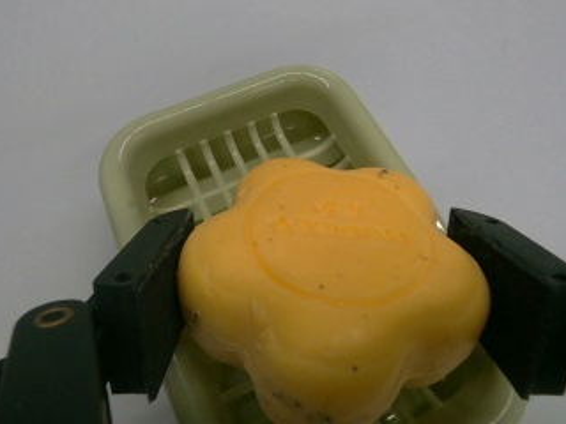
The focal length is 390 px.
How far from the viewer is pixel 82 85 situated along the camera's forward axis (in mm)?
163

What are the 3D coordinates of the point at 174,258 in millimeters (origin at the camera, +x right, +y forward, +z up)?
(-22, 78, -10)

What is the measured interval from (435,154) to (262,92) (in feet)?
0.25

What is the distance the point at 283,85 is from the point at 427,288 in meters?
0.09

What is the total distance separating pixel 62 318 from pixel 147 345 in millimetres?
15

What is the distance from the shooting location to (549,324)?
6.6cm

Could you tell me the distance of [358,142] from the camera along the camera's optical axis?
123mm

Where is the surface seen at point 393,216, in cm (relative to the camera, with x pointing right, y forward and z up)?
(2.2, 7.6, -0.1)

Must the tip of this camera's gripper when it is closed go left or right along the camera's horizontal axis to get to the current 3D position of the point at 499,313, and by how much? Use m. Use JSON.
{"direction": "right", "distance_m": 0.035}

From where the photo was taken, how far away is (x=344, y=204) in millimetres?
77

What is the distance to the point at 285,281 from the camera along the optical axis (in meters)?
0.07

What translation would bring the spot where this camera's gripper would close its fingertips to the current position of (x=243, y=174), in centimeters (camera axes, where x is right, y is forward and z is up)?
(-2.2, 1.8, 2.1)

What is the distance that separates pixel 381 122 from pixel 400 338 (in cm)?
11.6

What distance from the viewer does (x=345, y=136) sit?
0.13 metres

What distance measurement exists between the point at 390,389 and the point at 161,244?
4.9cm

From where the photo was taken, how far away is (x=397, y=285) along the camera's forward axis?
66 mm

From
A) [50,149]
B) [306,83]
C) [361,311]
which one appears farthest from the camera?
[50,149]

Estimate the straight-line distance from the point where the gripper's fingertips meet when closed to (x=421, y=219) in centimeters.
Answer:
4.2

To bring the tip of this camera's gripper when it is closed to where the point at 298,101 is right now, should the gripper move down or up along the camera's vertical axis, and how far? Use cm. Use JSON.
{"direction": "up", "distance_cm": 4.6}

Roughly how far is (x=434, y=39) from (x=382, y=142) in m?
0.09

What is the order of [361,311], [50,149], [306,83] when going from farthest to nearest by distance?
[50,149] > [306,83] > [361,311]

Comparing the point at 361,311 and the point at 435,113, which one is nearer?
the point at 361,311

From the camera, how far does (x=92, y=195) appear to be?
0.474 ft

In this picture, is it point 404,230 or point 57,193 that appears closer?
point 404,230

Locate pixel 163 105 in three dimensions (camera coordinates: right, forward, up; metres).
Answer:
(-0.050, 0.161, 0.045)

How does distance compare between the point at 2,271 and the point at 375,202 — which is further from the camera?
the point at 2,271

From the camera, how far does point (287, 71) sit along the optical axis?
12.8 cm
